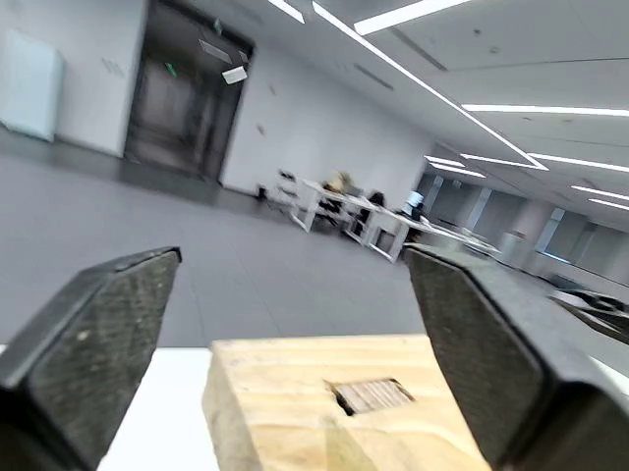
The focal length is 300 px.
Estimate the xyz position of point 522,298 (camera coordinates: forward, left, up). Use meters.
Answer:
(0.064, -0.046, -0.011)

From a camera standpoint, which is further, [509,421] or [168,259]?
[168,259]

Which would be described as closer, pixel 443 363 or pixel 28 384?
pixel 28 384

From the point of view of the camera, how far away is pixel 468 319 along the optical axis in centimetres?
6.8

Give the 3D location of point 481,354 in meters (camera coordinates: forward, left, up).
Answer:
(0.066, -0.038, -0.024)

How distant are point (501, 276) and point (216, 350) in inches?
9.76

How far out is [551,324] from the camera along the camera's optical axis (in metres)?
0.061

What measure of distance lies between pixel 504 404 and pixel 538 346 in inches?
0.61

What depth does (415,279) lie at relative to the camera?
93 millimetres

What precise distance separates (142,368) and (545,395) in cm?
9.4

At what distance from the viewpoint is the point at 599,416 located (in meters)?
0.050

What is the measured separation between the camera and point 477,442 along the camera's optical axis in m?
0.071

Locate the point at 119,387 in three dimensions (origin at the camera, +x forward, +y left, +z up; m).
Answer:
(0.073, 0.046, -0.035)

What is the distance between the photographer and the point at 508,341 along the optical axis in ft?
0.199

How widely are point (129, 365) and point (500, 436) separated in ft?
0.292

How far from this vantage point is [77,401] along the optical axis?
0.062 m

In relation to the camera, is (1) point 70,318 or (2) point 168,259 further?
(2) point 168,259

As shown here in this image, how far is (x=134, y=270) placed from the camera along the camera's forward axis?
7.7 centimetres

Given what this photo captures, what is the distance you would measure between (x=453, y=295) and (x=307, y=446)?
0.188 m

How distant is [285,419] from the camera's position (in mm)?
222
